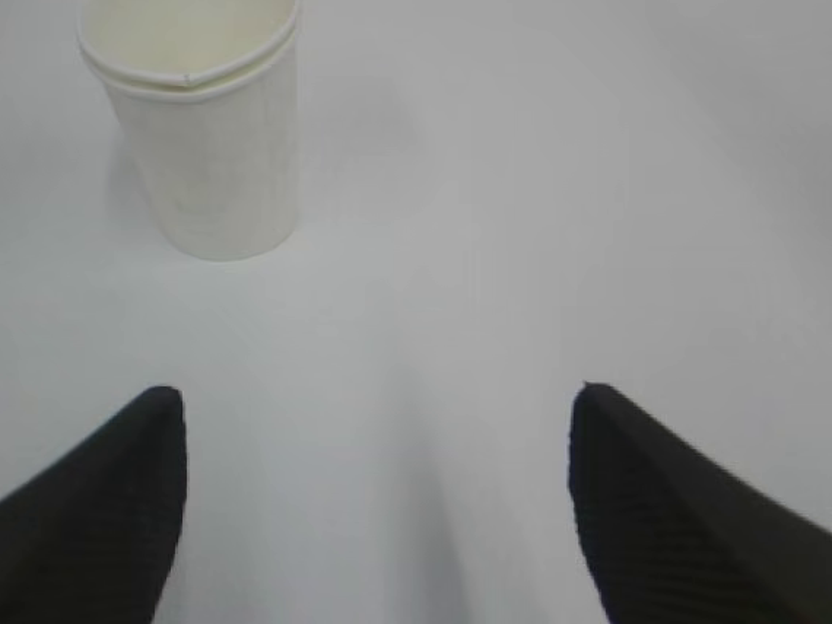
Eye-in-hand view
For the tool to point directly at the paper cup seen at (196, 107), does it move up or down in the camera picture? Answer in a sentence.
The gripper, to aim squarely at the paper cup seen at (196, 107), must move in the image up.

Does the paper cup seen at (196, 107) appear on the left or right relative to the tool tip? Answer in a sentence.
Measured against the claw, the paper cup seen at (196, 107) lies left.

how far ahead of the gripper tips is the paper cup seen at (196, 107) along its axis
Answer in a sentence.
The fingertips would draw even with the paper cup seen at (196, 107) after a forward move of 10.1 cm.

